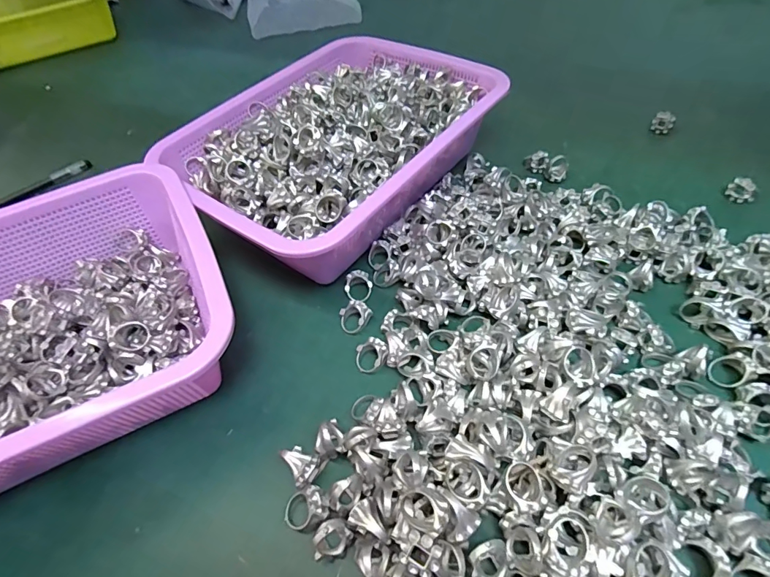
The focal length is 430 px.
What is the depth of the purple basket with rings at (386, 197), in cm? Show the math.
Opposite edges: (145, 161), (508, 80)
Physical size: about 36.7 cm
Apparent size = sqrt((508 - 145)^2 + (161 - 80)^2) = 372 px
Distance = focal length * physical size / apparent size = 430 * 36.7 / 372 = 42.4 cm
